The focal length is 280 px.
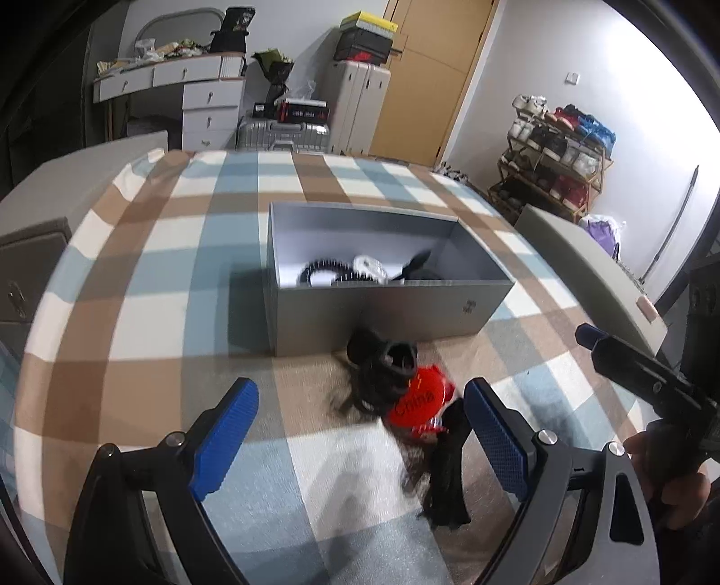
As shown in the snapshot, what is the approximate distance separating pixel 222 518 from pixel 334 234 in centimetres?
22.1

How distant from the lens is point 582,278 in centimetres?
39.2

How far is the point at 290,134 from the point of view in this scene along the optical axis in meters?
1.151

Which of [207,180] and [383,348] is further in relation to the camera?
[207,180]

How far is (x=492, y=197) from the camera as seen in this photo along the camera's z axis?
159.7 centimetres

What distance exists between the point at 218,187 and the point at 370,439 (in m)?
0.358

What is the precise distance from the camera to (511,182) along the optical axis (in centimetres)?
149.2

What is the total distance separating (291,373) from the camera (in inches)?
6.78

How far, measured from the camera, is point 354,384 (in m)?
0.178

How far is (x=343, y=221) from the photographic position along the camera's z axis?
22.3 cm

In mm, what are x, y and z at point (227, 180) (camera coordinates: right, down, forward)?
(-195, -185, 341)

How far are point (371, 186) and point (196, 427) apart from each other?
436 millimetres

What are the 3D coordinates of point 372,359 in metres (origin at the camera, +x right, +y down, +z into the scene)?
(0.006, 0.028, 0.146)

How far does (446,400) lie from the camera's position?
17.2 cm

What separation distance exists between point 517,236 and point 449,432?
1.496 ft

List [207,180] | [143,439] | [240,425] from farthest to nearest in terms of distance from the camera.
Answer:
[207,180], [143,439], [240,425]

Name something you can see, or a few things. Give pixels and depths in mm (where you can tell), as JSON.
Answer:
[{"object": "grey box", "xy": [387, 315], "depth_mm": 176}, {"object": "black beaded bracelet", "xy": [322, 268]}]

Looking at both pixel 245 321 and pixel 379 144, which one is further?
pixel 379 144
